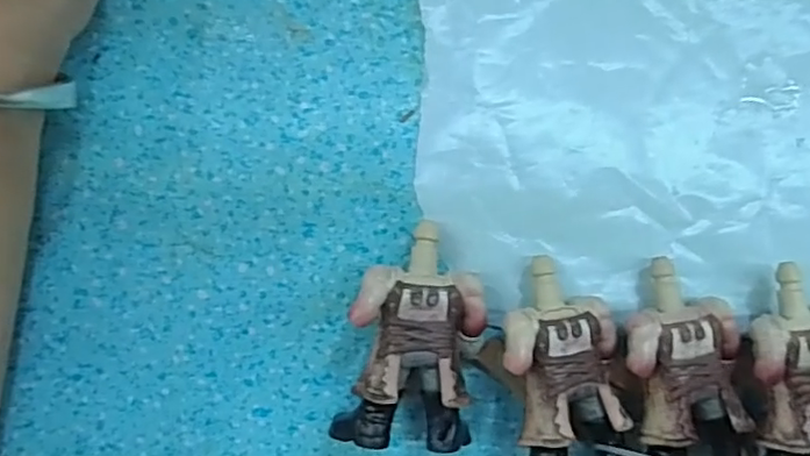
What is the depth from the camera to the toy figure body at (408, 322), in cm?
18.7
